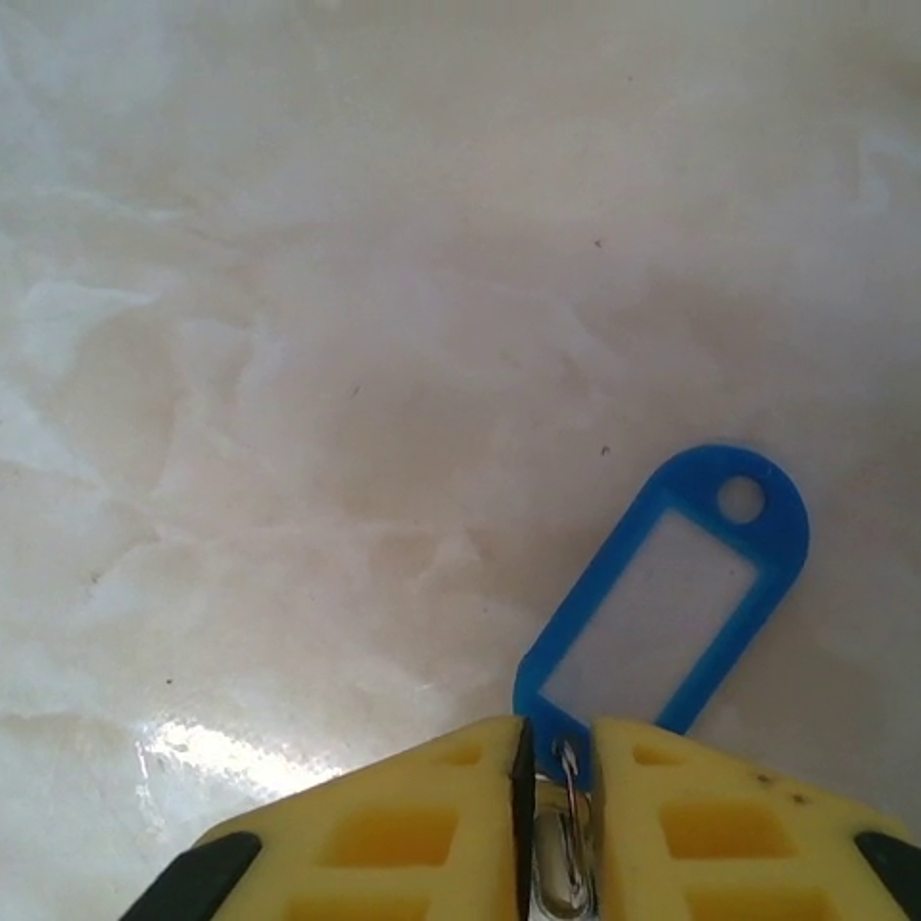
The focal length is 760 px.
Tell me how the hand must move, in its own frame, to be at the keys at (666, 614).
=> In gripper coordinates, the offset from the fingertips to the keys at (666, 614) is 0.014 m right, 0.013 m up and 0.011 m forward.
